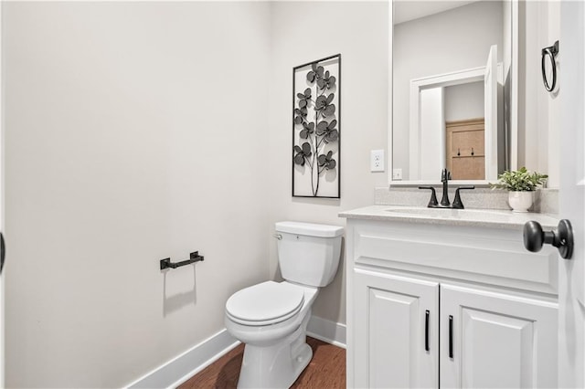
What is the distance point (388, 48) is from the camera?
1.52 meters

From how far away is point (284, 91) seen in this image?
1.92 meters

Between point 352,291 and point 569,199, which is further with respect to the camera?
point 352,291

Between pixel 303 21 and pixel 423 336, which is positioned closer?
pixel 423 336

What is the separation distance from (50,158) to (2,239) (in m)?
0.67

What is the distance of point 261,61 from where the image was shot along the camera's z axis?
1915 mm

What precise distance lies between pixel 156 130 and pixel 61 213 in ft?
1.69

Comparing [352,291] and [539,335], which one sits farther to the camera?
[352,291]

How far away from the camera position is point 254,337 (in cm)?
117

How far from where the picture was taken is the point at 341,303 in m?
1.71

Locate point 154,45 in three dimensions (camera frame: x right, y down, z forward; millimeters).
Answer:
(-650, -701, 1277)

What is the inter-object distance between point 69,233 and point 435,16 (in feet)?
6.40

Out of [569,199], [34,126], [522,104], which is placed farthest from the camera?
[522,104]

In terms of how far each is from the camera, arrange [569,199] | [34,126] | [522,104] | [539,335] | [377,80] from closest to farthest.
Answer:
[569,199] → [539,335] → [34,126] → [522,104] → [377,80]

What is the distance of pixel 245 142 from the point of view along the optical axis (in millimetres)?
1783

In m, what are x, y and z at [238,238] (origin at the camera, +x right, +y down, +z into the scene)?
(-0.35, 0.28, 1.74)

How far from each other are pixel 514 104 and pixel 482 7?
1.68 feet

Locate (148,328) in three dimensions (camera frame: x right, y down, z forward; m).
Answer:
(-0.66, 0.62, 1.25)

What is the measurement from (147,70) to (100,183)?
561 millimetres

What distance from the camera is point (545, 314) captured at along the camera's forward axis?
30.6 inches

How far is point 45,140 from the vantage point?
3.12 feet

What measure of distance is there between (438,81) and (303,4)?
1.05 meters

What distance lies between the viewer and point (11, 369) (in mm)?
882
